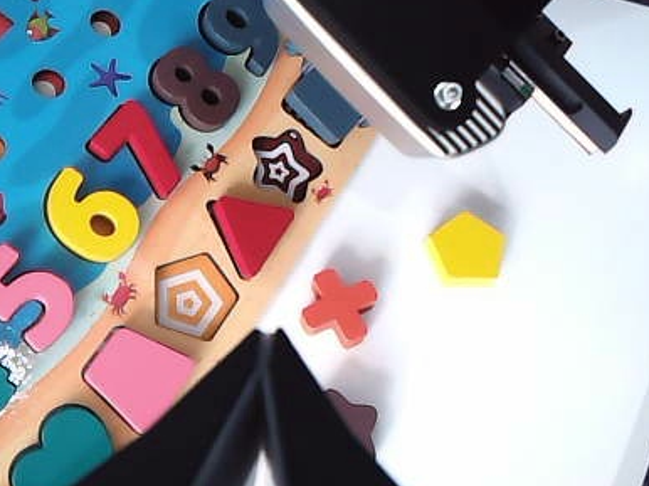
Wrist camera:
depth from camera for point (x=476, y=470) Answer: Around 34.4cm.
What's the distance from my viewpoint to point (x=633, y=434)? Answer: Around 38.3cm.
Order point (x=4, y=320) and point (x=638, y=365) by distance to the camera: which is closest? Answer: Point (x=4, y=320).
How far into the scene is point (x=303, y=180), counting from the camera? Answer: Around 37.5cm.
How far from the camera would you say point (x=237, y=288) is? Answer: Around 34.7cm.
Length of the straight line joining point (x=476, y=470) and point (x=638, y=365)? Answer: Around 10.7cm.
What's the distance from my viewpoint to point (x=71, y=261)? Answer: Around 31.7cm.
